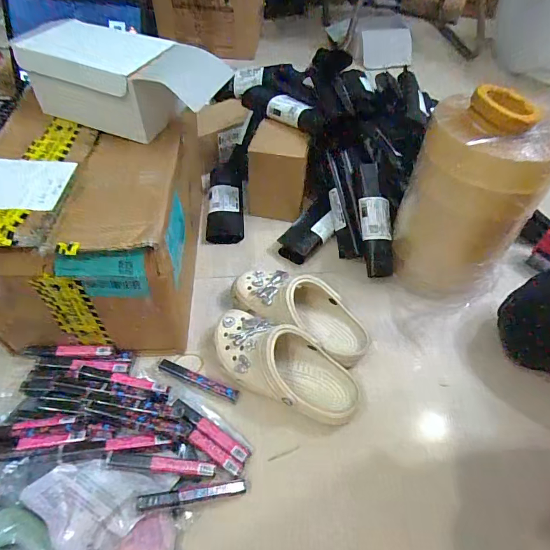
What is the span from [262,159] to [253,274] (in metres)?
0.219

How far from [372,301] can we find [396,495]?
0.958 ft

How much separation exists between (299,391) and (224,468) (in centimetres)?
13.8

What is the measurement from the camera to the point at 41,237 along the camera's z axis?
41.1 centimetres

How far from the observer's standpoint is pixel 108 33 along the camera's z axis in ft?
1.812

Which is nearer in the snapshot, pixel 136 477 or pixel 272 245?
pixel 136 477

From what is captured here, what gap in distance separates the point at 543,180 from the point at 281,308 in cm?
38.5

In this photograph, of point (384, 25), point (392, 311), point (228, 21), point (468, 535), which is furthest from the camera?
point (228, 21)

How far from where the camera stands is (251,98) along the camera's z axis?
31.43 inches

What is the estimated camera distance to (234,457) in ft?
1.576

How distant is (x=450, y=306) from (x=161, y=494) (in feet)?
1.700

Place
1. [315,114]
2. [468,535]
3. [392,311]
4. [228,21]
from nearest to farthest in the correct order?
[468,535], [392,311], [315,114], [228,21]

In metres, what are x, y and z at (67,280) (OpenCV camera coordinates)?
(-0.239, 0.006, 0.445)

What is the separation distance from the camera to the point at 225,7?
136.7 centimetres

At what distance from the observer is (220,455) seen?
478 millimetres

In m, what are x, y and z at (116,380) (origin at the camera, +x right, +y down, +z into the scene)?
(-0.211, 0.141, 0.513)

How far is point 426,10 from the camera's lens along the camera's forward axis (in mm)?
1610

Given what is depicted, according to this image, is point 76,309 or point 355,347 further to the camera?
point 355,347

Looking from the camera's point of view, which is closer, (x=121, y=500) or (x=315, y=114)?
(x=121, y=500)

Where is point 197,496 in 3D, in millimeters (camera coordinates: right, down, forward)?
(-89, 252, 439)

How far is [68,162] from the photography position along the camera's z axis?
499 millimetres

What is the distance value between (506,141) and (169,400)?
0.549m

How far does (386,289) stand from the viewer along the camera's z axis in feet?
2.247
